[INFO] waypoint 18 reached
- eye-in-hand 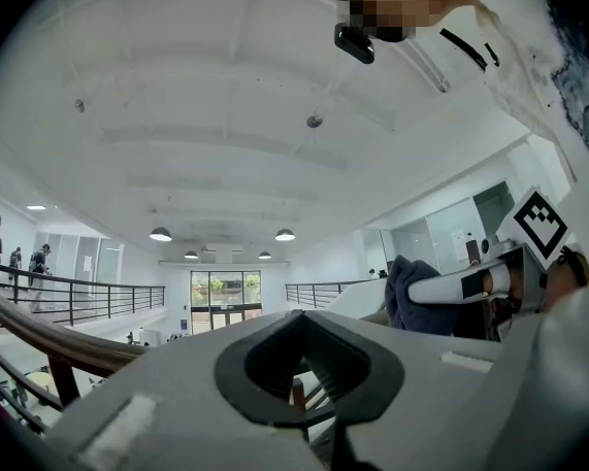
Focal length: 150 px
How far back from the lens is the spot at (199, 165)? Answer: From where the picture was taken, the spot at (199, 165) is about 2.88 m away.
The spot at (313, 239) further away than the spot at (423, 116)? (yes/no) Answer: Yes.
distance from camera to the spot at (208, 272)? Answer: From the lens, the spot at (208, 272) is about 6.62 m away.
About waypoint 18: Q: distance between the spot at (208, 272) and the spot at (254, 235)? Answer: As the crow flies, the spot at (208, 272) to the spot at (254, 235) is 2.88 m.
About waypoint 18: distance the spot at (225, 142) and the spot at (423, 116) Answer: Taking depth into account, the spot at (225, 142) and the spot at (423, 116) are 3.36 m apart.
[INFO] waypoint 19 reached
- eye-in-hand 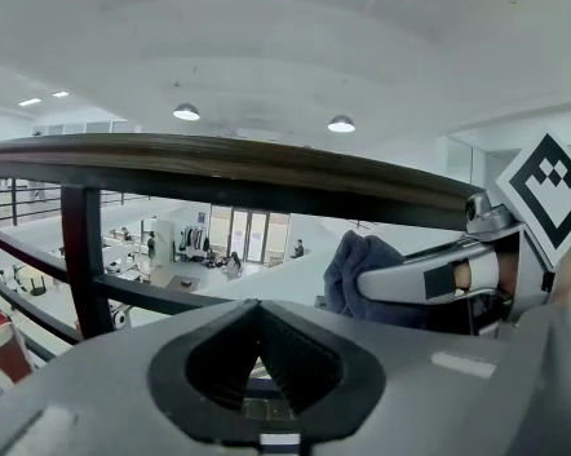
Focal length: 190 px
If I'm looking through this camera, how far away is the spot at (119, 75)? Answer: The camera depth at the spot at (119, 75) is 2.20 m.
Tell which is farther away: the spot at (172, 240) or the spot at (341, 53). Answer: Of the spot at (172, 240) and the spot at (341, 53), the one farther from the camera is the spot at (172, 240).
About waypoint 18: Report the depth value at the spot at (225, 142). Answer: The range from the camera to the spot at (225, 142) is 2.45 m.
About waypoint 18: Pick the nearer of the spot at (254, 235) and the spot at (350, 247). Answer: Between the spot at (350, 247) and the spot at (254, 235), the nearer to the camera turns out to be the spot at (350, 247).
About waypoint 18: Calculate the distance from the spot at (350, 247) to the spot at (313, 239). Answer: The straight-line distance between the spot at (350, 247) and the spot at (313, 239) is 1.46 m.
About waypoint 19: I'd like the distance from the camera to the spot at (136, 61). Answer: In camera coordinates, the spot at (136, 61) has a depth of 2.33 m.
